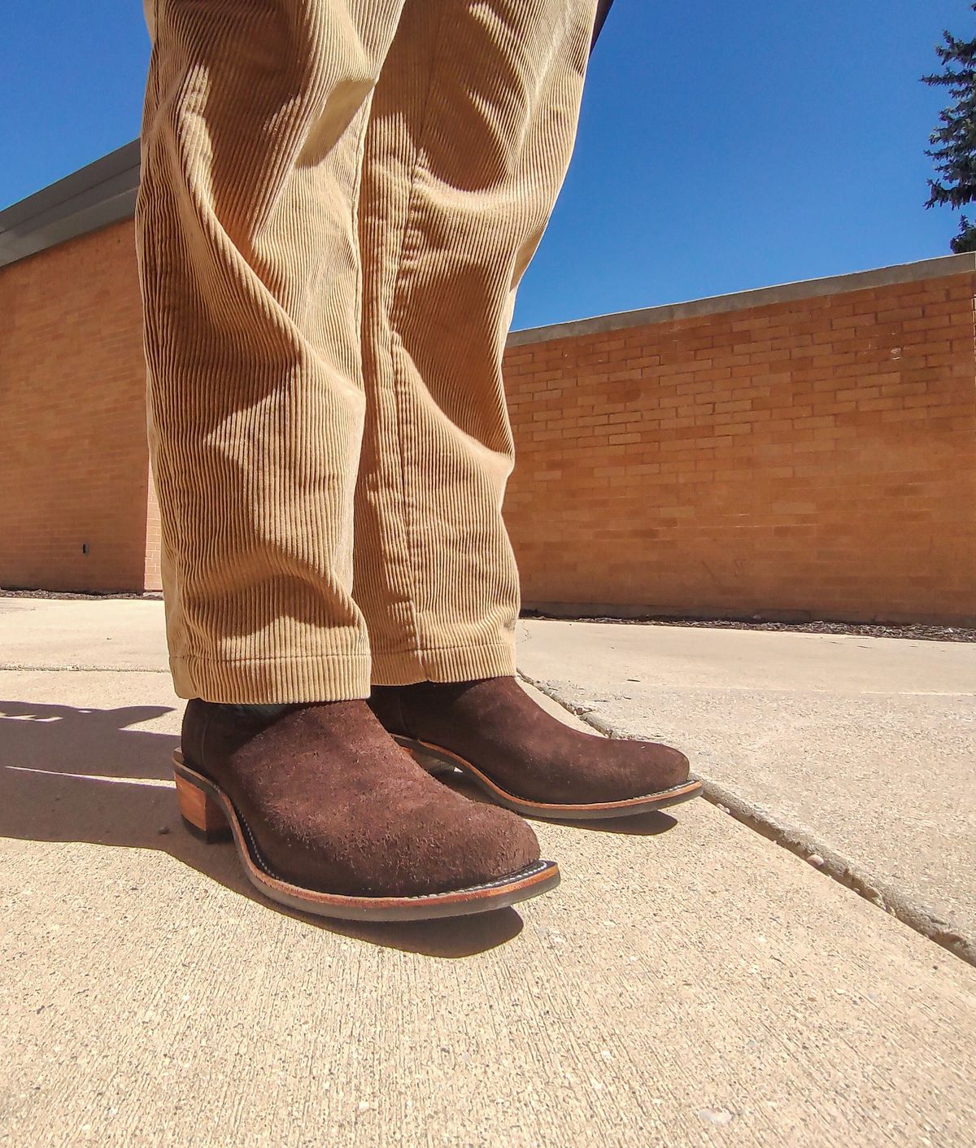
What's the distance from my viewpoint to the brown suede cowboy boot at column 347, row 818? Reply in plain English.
It's 60.3 cm away.
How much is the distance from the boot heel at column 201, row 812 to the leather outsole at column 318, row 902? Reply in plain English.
About 17.3 cm.
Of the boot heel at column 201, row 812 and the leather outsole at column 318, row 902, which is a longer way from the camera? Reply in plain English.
The boot heel is the farther one.
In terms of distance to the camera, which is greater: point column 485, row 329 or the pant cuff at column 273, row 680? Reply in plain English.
Point column 485, row 329.
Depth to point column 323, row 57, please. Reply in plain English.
65.7 cm, roughly.
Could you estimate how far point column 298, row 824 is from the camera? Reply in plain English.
Point column 298, row 824 sits about 60.6 cm away.
